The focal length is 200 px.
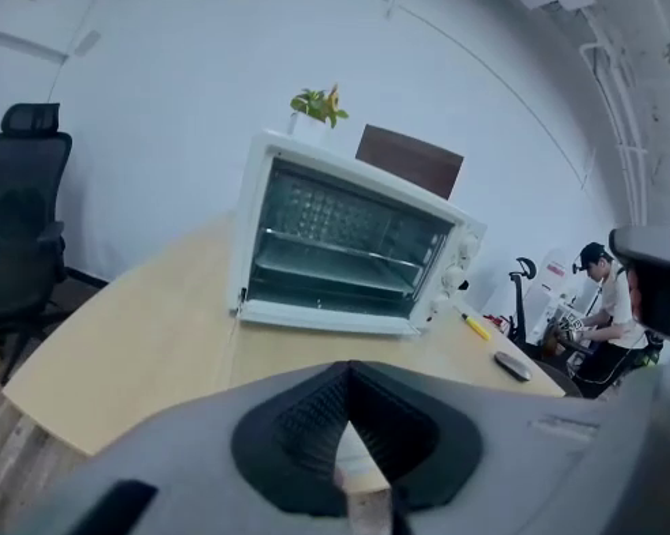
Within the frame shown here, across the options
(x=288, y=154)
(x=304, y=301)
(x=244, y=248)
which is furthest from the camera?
(x=304, y=301)

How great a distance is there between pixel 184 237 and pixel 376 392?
2.066 ft

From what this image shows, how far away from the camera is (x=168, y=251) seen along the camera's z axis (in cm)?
41.0

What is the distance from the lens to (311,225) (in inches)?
20.61

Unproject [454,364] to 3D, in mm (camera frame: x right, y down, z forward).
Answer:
(240, 198, 359)

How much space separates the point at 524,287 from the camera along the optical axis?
5.587 ft

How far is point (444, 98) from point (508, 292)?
1.78 meters

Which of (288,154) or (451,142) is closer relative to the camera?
(288,154)

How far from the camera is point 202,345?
0.24m

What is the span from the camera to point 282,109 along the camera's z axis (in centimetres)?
81.9

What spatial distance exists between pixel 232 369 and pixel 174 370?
69mm

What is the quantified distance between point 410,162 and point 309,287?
31.0 cm

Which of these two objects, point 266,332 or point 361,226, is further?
point 361,226

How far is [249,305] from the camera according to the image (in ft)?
0.98

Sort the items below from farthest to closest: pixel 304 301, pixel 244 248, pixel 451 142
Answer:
pixel 451 142, pixel 304 301, pixel 244 248

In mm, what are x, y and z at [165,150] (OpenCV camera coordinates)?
(-856, -582, 781)

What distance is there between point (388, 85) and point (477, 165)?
2.454 ft

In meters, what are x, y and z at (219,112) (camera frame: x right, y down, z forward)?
(-0.554, -0.736, 0.768)

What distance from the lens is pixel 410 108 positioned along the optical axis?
89.4cm

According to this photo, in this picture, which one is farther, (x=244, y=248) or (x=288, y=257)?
(x=288, y=257)

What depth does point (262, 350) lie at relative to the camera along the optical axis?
0.892 feet

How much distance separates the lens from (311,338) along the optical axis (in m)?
0.33

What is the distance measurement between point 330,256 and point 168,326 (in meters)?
0.35
